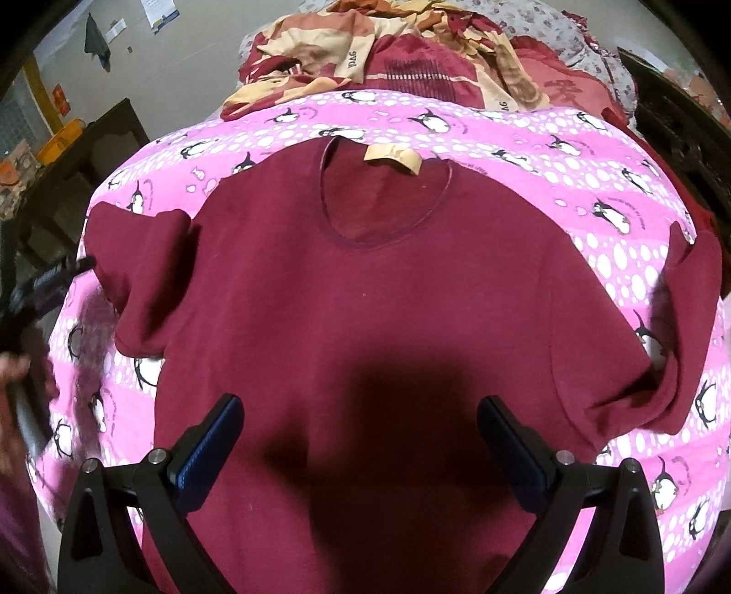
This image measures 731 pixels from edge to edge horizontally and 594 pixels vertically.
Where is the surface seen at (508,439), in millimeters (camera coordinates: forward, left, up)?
(82, -52, -44)

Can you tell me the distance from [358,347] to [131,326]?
205 millimetres

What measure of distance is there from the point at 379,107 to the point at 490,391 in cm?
36.9

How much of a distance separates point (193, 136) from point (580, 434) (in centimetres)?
55.0

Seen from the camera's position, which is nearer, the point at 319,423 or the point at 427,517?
the point at 427,517

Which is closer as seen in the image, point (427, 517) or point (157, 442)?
point (427, 517)

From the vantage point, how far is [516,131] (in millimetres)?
283

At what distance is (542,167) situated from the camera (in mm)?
241

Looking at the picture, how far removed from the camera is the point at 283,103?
0.331 meters

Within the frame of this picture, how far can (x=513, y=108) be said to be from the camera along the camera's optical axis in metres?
0.435

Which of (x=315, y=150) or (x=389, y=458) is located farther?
(x=315, y=150)

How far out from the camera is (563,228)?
0.194 meters

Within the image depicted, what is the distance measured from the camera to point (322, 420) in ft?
0.535

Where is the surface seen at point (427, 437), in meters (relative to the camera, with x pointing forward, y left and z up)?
(0.149, -0.039, -0.071)

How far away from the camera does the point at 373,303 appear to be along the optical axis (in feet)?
0.574

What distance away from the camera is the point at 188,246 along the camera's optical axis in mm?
231

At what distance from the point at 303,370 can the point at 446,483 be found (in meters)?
0.110

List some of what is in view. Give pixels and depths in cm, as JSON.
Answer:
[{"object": "pink penguin-print blanket", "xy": [526, 136], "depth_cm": 27.7}, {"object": "maroon T-shirt", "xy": [365, 310], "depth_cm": 17.3}]
